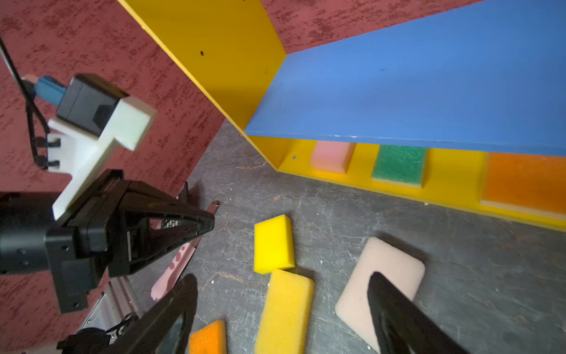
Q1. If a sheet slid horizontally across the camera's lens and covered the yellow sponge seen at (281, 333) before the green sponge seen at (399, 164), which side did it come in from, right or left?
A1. left

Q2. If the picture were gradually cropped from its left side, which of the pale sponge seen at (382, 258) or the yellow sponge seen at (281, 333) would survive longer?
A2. the pale sponge

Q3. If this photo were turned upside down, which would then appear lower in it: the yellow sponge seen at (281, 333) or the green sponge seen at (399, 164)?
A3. the green sponge

